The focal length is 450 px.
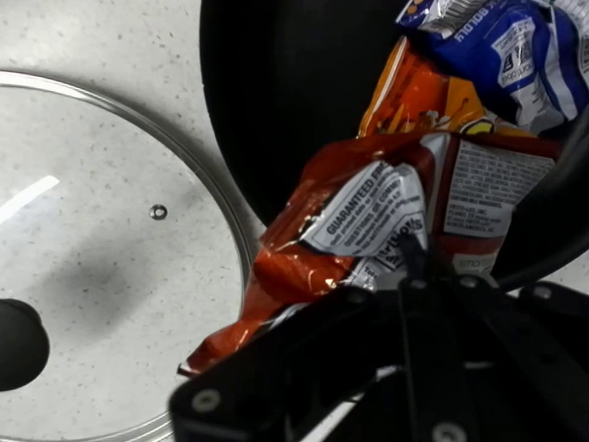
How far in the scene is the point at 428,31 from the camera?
25.2cm

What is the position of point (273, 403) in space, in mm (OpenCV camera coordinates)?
(-4, 34, 86)

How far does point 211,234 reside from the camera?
31.2 cm

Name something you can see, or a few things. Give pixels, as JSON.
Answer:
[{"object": "red bag", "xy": [296, 270]}]

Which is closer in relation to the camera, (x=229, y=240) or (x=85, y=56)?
(x=85, y=56)

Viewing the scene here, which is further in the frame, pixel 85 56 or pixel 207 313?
pixel 207 313

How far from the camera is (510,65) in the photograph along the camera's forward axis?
9.75 inches

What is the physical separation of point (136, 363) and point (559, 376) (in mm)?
319

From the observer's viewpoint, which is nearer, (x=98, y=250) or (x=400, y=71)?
(x=400, y=71)

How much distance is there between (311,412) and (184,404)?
0.03m

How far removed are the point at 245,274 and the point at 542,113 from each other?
218mm

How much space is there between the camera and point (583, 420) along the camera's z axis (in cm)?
6.8

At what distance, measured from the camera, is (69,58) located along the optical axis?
270 mm

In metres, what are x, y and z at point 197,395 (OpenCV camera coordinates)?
(-0.018, 0.034, 0.089)

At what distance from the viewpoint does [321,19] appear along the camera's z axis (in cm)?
26.6

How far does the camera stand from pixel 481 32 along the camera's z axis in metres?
0.25

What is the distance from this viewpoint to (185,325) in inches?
13.15

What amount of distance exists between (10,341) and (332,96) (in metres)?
0.23
